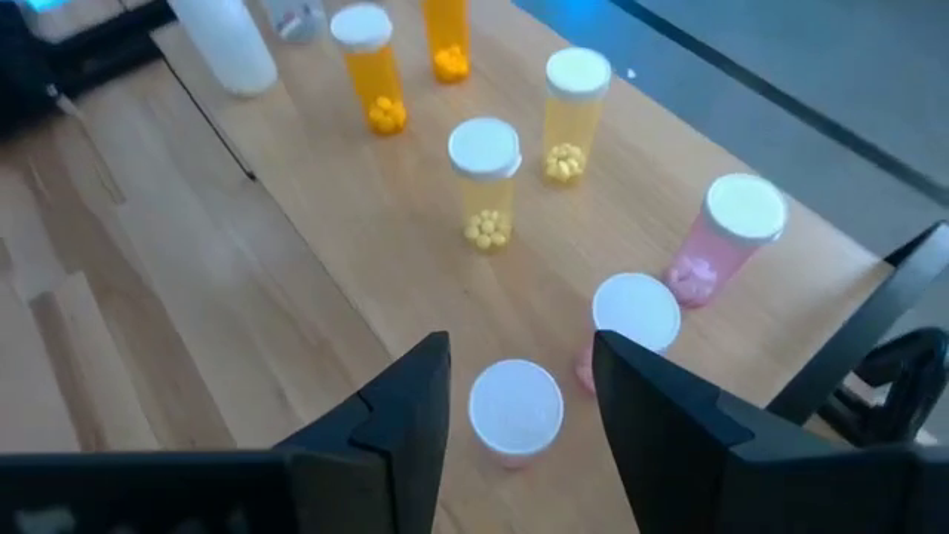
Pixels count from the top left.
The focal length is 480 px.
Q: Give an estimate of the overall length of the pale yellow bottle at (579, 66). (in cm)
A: 6.6
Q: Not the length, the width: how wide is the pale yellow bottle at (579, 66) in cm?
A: 2.3
